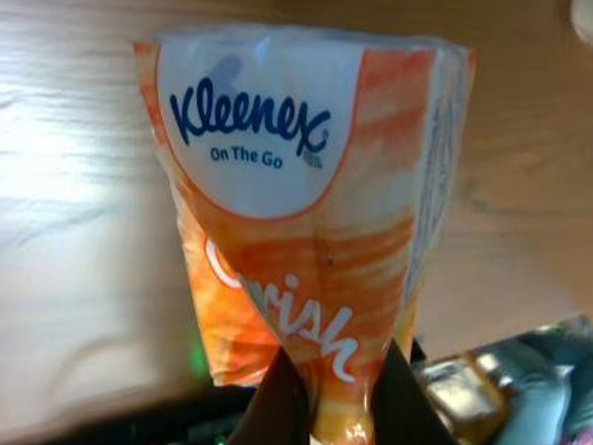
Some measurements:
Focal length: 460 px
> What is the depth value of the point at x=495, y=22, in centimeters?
Maybe 20.6 centimeters.
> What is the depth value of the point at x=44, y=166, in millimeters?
The point at x=44, y=166 sits about 179 millimeters away.
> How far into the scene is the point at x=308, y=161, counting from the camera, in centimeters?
Depth: 6.4 centimeters.
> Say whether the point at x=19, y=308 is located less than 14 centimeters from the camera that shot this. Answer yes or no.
No.
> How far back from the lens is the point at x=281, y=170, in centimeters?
Roughly 6.6 centimeters.
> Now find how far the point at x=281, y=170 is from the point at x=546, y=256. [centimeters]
The distance is about 42.8 centimeters.
